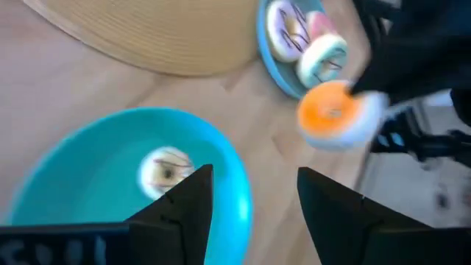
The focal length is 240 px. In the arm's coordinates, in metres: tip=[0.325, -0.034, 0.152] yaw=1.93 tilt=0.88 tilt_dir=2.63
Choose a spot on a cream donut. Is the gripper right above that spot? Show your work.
Cream donut: at (165, 171)
Going straight down, the gripper lands at: (150, 175)
Offset right in the image ≈ 0.013 m
Offset up in the image ≈ 0.005 m
Image right, in the arm's axes = (cos(yaw), sin(yaw)) = (cos(1.93), sin(1.93)) = (-0.352, 0.936)
Image up, in the arm's axes = (-sin(yaw), cos(yaw)) = (-0.936, -0.352)
Move = offset right × image right + offset up × image up = 0.013 × (-0.352, 0.936) + 0.005 × (-0.936, -0.352) = (-0.009, 0.010) m
Goal = tip + move = (0.325, -0.034) + (-0.009, 0.010) = (0.316, -0.024) m
Distance to move = √((-0.009)² + 0.010²) = 0.013 m
Lined up (within 0.02 m)? 0.013 < 0.02, so yes
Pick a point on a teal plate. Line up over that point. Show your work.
Teal plate: at (87, 159)
Going straight down, the gripper lands at: (150, 175)
Offset right in the image ≈ -0.044 m
Offset up in the image ≈ 0.012 m
Image right, in the arm's axes = (cos(yaw), sin(yaw)) = (cos(1.93), sin(1.93)) = (-0.352, 0.936)
Image up, in the arm's axes = (-sin(yaw), cos(yaw)) = (-0.936, -0.352)
Move = offset right × image right + offset up × image up = -0.044 × (-0.352, 0.936) + 0.012 × (-0.936, -0.352) = (0.004, -0.045) m
Goal = tip + move = (0.325, -0.034) + (0.004, -0.045) = (0.329, -0.079) m
Distance to move = √(0.004² + (-0.045)²) = 0.045 m
Lined up before moving (within 0.02 m)? 0.045 ≥ 0.02, so no
